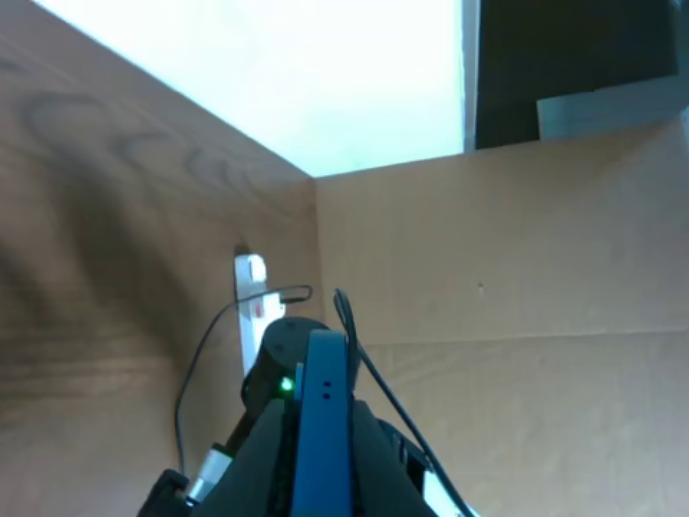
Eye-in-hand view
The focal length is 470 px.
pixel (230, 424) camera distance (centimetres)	65.1
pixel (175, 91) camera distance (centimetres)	60.3
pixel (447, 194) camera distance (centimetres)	103.7
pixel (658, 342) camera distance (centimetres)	90.4
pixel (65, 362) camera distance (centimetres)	39.2
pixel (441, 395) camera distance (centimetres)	101.7
